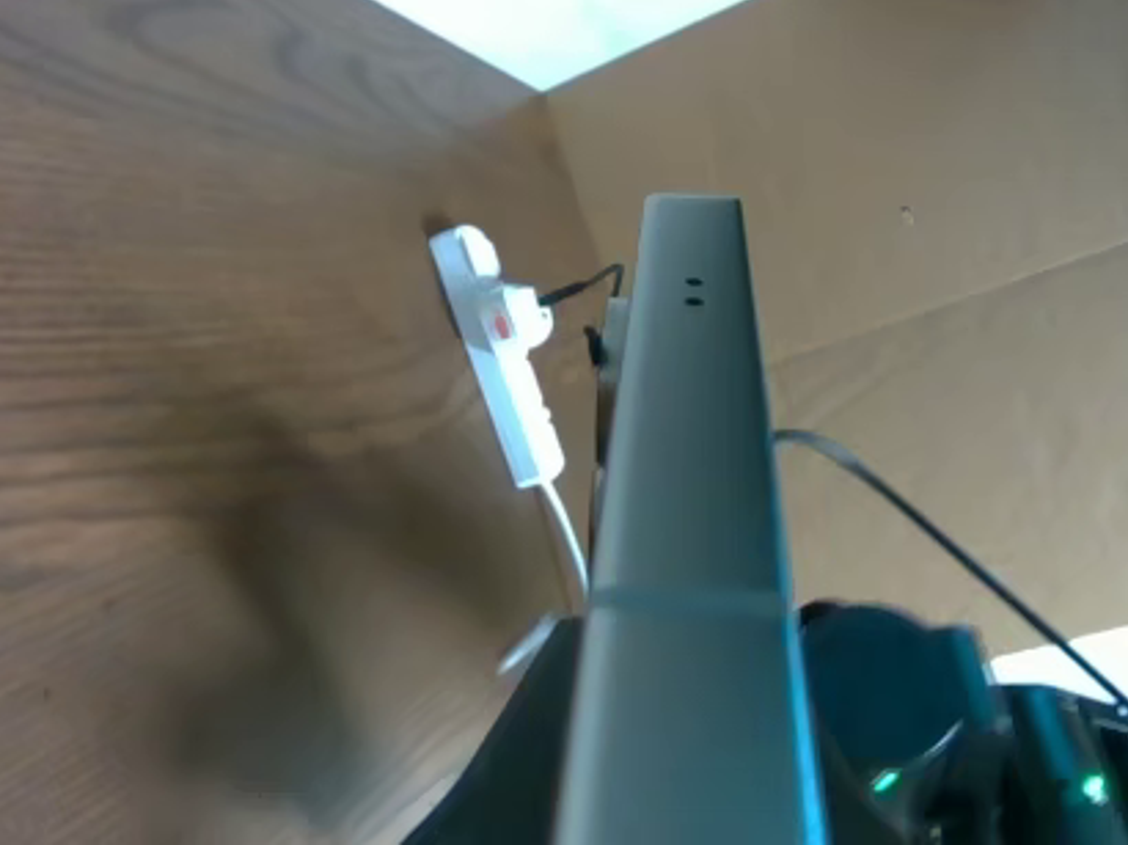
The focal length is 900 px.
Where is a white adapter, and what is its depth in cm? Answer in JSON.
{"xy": [504, 323], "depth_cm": 66.7}
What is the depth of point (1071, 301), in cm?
96.3
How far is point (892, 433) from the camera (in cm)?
102.0
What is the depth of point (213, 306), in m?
0.440
